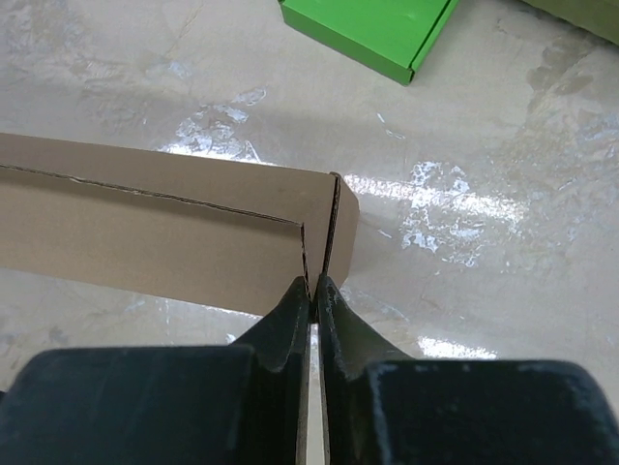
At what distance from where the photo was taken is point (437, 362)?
33 millimetres

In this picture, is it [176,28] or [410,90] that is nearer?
[410,90]

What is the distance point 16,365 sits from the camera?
1.258 ft

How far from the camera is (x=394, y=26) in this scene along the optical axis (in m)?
0.30

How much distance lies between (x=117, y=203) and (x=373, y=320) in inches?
9.05

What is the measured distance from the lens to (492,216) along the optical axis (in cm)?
31.3

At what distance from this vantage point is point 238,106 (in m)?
0.34

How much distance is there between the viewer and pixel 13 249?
7.08 inches

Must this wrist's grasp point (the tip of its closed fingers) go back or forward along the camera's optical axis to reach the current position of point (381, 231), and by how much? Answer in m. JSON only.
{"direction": "forward", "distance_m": 0.177}

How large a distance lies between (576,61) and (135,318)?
1.457 feet

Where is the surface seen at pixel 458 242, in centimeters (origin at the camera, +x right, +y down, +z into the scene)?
(11.8, 0.4, 31.7)

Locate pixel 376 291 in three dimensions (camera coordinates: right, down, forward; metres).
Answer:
(0.051, 0.045, 0.329)

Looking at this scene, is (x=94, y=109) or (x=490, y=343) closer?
(x=490, y=343)

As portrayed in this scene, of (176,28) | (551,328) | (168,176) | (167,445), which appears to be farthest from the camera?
(176,28)

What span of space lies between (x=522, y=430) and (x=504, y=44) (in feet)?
1.17

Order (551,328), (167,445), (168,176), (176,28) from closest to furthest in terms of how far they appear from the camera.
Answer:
(167,445) < (168,176) < (551,328) < (176,28)

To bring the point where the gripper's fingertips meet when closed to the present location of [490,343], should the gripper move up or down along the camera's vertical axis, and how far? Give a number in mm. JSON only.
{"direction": "down", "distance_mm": 70}

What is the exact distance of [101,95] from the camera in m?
0.36

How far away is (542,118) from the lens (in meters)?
0.30

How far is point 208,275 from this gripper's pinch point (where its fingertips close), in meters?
0.05

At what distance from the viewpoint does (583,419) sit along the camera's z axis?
3.0 cm

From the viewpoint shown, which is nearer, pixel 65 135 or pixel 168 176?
pixel 168 176

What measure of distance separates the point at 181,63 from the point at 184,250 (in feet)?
0.86

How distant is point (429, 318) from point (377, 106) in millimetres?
186

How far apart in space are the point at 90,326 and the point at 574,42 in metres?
0.50

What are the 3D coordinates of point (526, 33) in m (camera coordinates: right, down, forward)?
(0.170, -0.166, 0.305)

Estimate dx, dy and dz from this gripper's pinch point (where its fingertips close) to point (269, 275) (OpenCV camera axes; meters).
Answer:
(-0.018, -0.003, 0.006)
